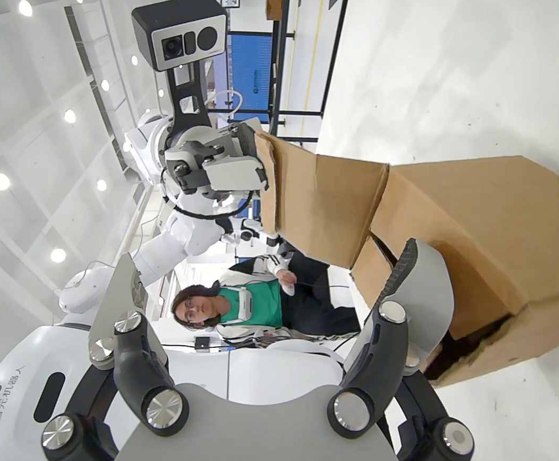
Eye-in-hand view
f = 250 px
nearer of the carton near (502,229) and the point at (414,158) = carton near (502,229)
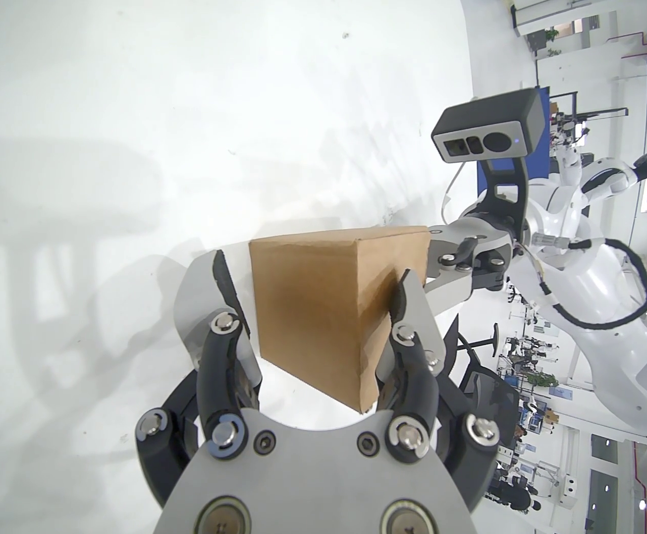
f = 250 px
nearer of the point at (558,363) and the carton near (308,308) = carton near (308,308)
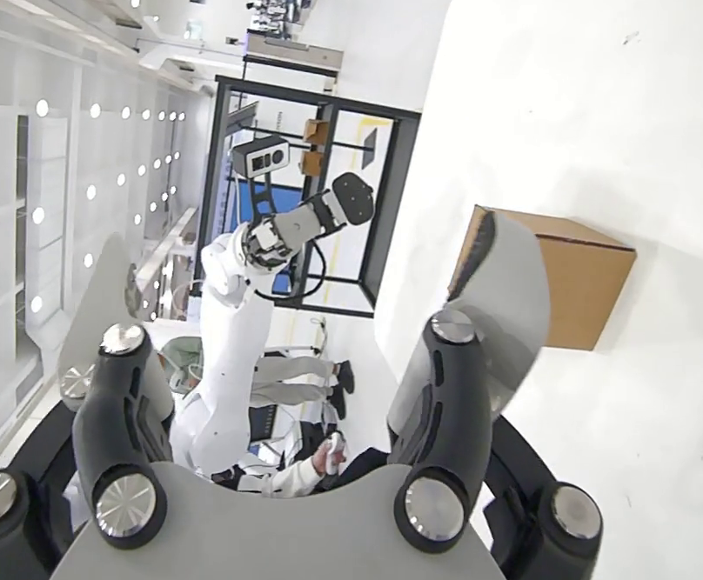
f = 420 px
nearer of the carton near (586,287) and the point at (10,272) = carton near (586,287)
